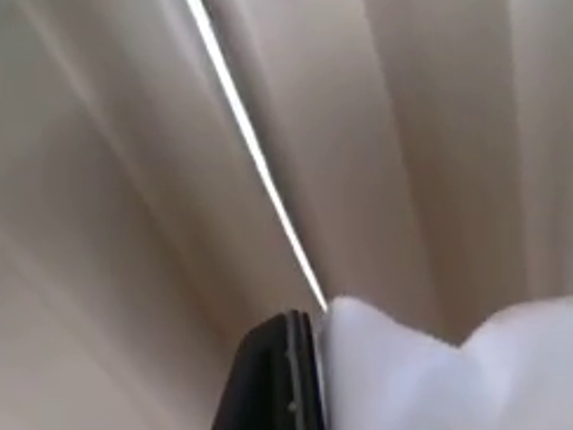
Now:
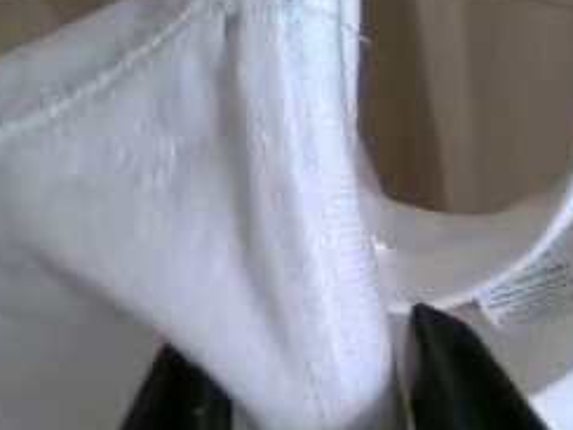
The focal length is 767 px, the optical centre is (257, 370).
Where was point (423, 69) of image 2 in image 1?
out of view
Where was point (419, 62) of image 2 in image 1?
out of view
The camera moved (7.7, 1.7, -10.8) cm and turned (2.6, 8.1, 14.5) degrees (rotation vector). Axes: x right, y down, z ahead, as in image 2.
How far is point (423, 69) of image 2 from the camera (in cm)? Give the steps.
Same point in image 1: out of view, so can't triangulate
Depth ≈ 78.1 cm
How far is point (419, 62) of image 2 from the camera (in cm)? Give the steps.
Same point in image 1: out of view, so can't triangulate
Depth ≈ 77.1 cm
